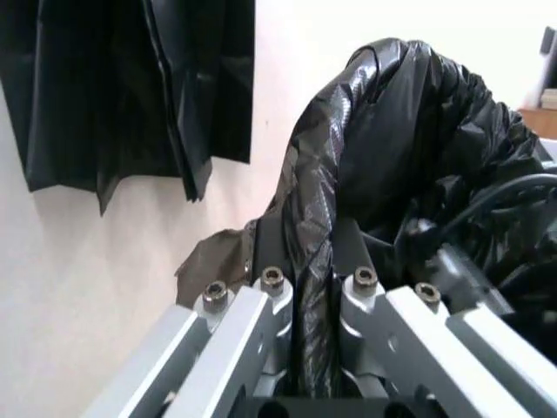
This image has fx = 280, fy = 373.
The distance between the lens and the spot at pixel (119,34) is 305 mm.
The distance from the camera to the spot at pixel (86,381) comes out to 415 mm.
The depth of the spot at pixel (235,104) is 408 mm.
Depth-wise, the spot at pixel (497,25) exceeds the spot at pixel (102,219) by 616 mm.
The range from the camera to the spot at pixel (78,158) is 327 mm.
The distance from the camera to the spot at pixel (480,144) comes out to 179 mm.
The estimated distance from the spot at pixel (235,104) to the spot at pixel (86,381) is 381 mm.
